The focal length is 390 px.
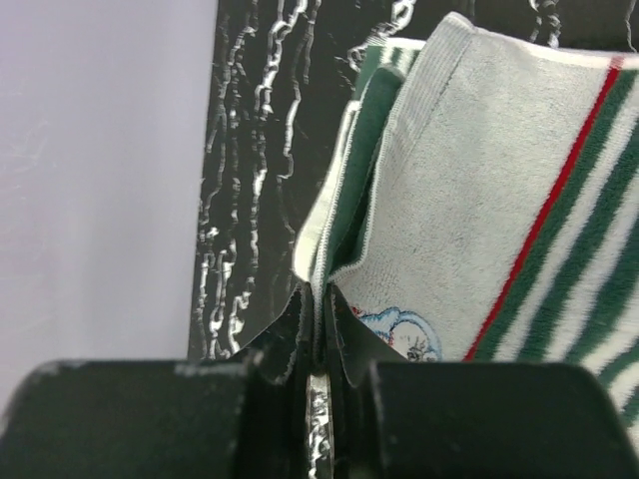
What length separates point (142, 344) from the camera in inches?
19.80

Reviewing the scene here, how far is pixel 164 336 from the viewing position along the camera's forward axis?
52.2 centimetres

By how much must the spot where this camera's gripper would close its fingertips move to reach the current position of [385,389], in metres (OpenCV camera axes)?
(0.008, -0.005, -0.110)

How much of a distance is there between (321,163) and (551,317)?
20.1 centimetres

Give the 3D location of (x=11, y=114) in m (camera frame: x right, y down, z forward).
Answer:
(-0.284, -0.118, 0.352)

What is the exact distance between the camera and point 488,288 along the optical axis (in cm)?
21.0

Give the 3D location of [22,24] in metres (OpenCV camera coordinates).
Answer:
(-0.265, -0.193, 0.341)

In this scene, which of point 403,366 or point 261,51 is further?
point 261,51

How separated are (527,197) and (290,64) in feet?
0.77

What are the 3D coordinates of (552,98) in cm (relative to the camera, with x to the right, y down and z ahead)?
(11.6, -7.4, 19.5)

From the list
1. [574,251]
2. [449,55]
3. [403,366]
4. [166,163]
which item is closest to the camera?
[403,366]

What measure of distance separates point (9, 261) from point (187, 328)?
20.6 cm

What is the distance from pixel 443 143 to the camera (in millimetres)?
219

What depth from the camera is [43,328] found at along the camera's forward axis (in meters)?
0.42

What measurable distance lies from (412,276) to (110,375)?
0.19 m

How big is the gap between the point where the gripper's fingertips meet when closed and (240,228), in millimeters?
275

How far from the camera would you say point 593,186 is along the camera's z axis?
0.600ft

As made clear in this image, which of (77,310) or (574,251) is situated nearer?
(574,251)

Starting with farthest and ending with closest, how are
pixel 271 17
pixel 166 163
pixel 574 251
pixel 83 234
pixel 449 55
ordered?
pixel 166 163 > pixel 83 234 > pixel 271 17 > pixel 449 55 > pixel 574 251

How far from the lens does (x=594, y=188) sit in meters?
0.18

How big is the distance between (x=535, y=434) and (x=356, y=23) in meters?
0.32

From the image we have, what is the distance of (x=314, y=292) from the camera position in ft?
0.44

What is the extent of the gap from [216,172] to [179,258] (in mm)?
134

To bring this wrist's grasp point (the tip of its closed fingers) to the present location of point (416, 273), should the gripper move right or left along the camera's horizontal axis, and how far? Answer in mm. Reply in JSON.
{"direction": "right", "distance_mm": 53}

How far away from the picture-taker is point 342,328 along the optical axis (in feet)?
0.33

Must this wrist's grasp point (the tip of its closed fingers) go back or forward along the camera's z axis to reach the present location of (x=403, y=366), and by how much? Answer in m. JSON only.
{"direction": "back", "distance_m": 0.112}
